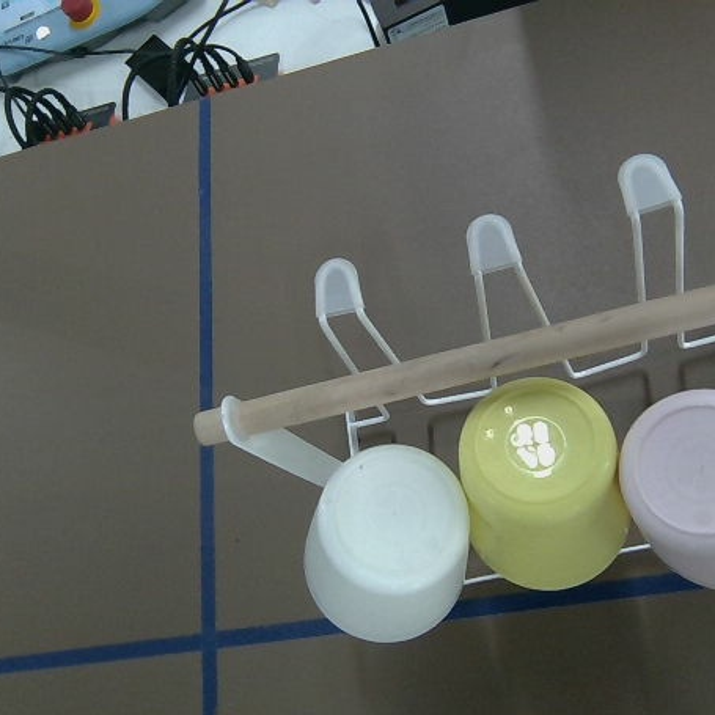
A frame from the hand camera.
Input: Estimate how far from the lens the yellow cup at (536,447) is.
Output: ~259 mm
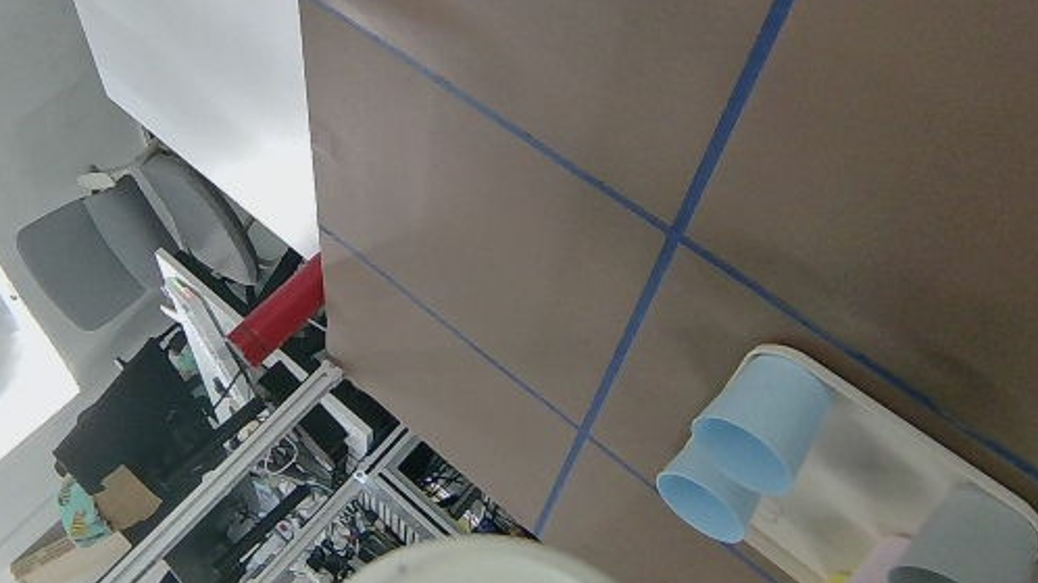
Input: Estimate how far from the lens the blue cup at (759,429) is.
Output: ~660 mm
